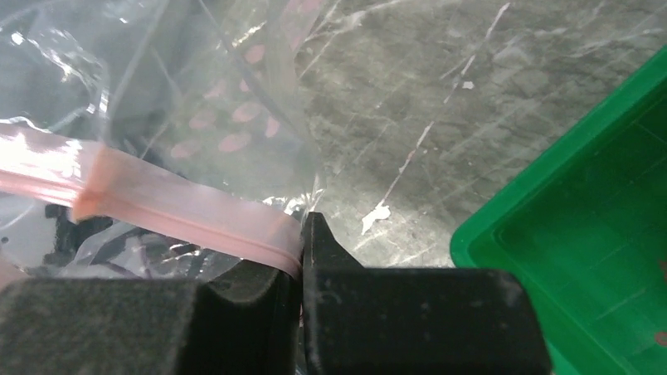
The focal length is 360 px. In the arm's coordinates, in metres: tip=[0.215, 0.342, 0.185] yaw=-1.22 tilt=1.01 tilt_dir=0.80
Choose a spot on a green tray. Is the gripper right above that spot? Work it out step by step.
Green tray: at (570, 227)
Going straight down, the gripper lands at: (436, 196)
Error right in the picture ≈ 0.091 m
Error up in the picture ≈ -0.017 m
Picture right, in the arm's axes = (cos(yaw), sin(yaw)) = (cos(-1.22), sin(-1.22)) = (0.344, -0.939)
Picture up, in the arm's axes = (-sin(yaw), cos(yaw)) = (0.939, 0.344)
Move = error right * picture right + error up * picture up = 0.091 * (0.344, -0.939) + (-0.017) * (0.939, 0.344) = (0.015, -0.091) m
New position = tip + move = (0.215, 0.342) + (0.015, -0.091) = (0.230, 0.251) m
Distance to move = sqrt(0.015^2 + (-0.091)^2) = 0.092 m
Lined up (within 0.02 m)? 0.092 >= 0.02, so no
